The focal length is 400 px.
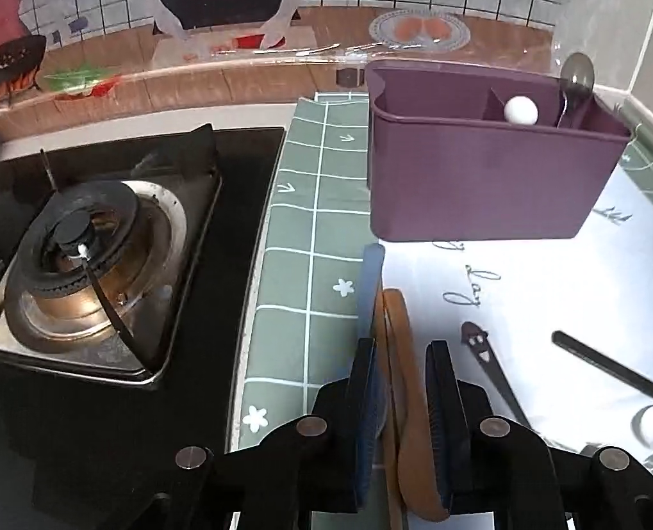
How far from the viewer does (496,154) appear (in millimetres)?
221

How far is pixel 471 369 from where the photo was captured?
0.703 ft

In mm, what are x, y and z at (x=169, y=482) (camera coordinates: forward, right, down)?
(63, -32, 41)

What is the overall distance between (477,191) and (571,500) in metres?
0.22

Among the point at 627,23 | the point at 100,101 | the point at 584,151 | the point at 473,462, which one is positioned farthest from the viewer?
the point at 100,101

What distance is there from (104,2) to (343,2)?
0.999 feet

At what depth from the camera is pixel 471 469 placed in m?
0.07

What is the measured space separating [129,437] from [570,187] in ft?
1.08

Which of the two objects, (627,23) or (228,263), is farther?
(627,23)

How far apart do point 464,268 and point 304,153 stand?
0.18 m

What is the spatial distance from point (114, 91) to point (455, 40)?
0.44 meters

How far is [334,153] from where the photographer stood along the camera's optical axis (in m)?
0.37

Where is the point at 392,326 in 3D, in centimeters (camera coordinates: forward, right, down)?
(23.7, 4.0, 3.8)

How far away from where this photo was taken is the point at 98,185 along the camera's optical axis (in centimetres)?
29.4

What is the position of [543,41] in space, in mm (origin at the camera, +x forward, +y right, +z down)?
(369, 253, -276)

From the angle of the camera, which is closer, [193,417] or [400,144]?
[193,417]

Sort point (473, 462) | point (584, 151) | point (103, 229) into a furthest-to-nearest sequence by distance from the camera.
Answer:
point (103, 229)
point (584, 151)
point (473, 462)

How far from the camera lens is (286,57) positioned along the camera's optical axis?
1.360ft

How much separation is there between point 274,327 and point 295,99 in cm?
31.5

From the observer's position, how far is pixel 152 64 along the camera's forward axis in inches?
16.59

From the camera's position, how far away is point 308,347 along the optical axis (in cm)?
22.8

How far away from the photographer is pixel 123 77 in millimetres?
427

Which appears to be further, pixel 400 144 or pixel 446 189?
pixel 446 189
